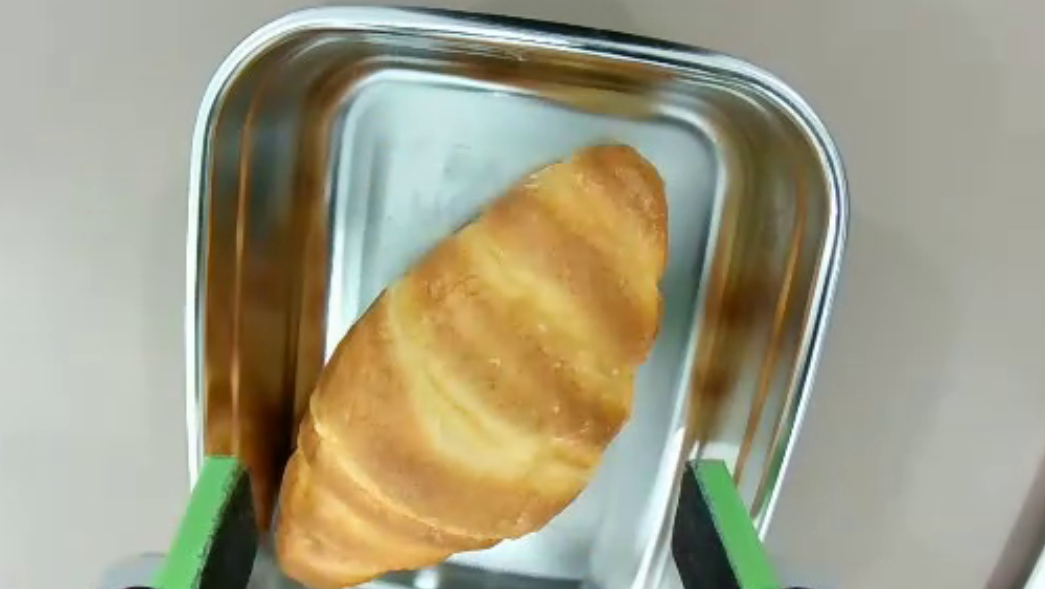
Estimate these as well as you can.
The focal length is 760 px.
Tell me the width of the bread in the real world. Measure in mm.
About 65 millimeters
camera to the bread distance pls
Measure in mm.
About 157 millimeters
